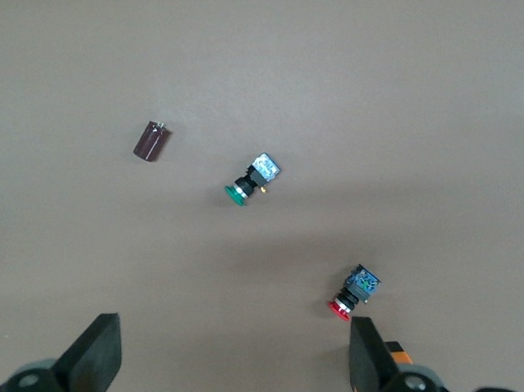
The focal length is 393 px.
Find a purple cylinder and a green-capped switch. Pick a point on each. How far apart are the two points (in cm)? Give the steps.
Purple cylinder: at (152, 141), depth ≈ 54.1 cm
Green-capped switch: at (250, 182), depth ≈ 54.9 cm
Gap in the image plane ≈ 14.7 cm
Depth gap = 54.9 - 54.1 = 0.8 cm
Total distance = √(gap in the image plane² + depth gap²) = √(14.7² + 0.8²) = 14.7 cm
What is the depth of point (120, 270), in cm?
58.6
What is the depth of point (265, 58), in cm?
55.3
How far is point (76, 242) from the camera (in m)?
0.582
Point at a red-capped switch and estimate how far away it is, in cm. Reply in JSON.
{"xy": [355, 292], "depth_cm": 56.0}
